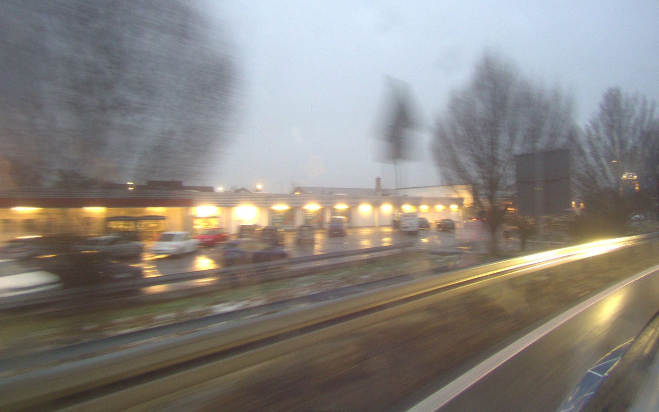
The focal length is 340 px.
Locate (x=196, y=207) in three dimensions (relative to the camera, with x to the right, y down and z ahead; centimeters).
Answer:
(-1420, 62, 3752)

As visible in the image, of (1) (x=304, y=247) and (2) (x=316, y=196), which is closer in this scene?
(1) (x=304, y=247)

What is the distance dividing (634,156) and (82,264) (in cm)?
2299

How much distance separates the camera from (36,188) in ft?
13.1

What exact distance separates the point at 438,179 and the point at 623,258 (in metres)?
6.01

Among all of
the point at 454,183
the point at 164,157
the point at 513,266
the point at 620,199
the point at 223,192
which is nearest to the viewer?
the point at 164,157

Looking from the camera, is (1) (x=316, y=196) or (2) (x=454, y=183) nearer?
(2) (x=454, y=183)

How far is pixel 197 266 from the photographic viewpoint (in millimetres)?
17616

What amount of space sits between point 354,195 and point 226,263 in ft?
122

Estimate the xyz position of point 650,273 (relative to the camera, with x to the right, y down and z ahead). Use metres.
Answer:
(7.35, 1.56, 7.71)

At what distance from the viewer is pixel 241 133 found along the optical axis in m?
5.99

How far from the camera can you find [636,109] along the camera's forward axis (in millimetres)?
18081

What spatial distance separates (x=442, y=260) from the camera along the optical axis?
67.6 feet

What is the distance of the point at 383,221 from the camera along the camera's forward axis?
183 feet

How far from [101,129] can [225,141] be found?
92.8 inches

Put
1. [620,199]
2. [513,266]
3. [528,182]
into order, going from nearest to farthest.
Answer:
[528,182]
[513,266]
[620,199]

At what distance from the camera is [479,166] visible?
11.6 metres

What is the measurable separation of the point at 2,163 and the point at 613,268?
38.5 ft

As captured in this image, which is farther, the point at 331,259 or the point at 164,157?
the point at 331,259

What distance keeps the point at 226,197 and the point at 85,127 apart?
118ft

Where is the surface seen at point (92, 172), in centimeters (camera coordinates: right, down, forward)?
(-296, -36, 433)

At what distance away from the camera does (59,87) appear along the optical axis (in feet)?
12.2

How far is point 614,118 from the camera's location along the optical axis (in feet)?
61.9
